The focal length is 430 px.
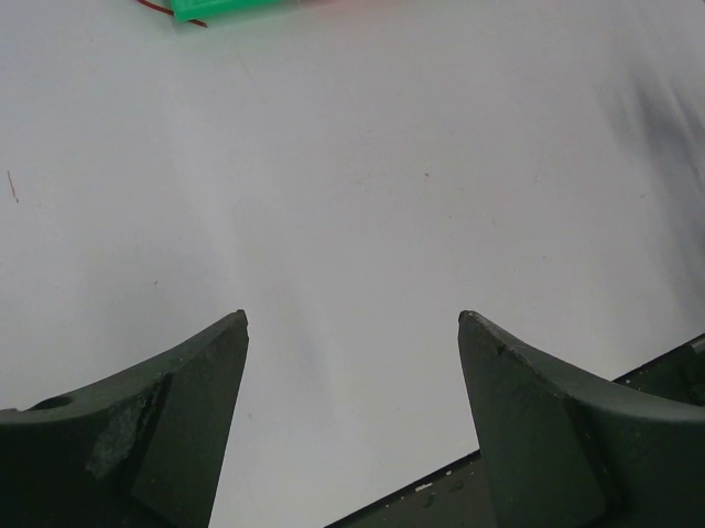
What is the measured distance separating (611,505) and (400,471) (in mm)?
311

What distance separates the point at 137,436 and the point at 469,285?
0.356 meters

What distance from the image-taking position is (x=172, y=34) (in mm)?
374

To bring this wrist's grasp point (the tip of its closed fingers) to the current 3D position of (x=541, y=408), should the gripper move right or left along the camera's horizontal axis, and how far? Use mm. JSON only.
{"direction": "right", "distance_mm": 38}

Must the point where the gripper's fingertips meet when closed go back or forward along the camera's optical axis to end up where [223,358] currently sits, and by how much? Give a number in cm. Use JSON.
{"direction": "back", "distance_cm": 2.8}

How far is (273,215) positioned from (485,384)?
27.8cm

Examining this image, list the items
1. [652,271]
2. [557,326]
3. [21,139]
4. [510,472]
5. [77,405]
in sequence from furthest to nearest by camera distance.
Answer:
[652,271] > [557,326] > [21,139] > [510,472] > [77,405]

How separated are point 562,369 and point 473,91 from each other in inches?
16.45

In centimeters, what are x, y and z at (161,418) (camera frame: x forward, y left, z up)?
(8.4, 3.8, -3.0)

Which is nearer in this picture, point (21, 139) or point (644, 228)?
point (21, 139)

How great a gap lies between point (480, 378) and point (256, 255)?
26.2 cm

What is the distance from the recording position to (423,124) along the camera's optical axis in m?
0.423

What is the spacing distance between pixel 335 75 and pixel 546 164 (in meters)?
0.238

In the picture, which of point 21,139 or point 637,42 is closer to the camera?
point 21,139

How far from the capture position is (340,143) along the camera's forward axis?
1.296 ft

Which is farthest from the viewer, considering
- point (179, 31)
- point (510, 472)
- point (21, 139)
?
point (179, 31)

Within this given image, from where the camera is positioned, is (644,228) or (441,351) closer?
(441,351)

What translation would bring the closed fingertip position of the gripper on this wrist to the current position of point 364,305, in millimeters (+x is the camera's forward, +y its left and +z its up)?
(220, -8, -15)

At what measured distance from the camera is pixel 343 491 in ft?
1.092

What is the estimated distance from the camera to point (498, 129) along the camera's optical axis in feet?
1.466

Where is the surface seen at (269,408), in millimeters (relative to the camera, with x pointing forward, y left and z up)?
(331, 67, -109)

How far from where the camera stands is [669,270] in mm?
469

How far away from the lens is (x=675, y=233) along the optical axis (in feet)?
1.585

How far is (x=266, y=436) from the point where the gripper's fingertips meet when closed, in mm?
219

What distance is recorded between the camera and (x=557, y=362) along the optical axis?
3.76 inches

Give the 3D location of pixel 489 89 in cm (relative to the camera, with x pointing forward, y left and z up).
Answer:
(45.5, -14.2, 18.9)

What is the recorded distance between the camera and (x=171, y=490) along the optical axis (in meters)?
0.088
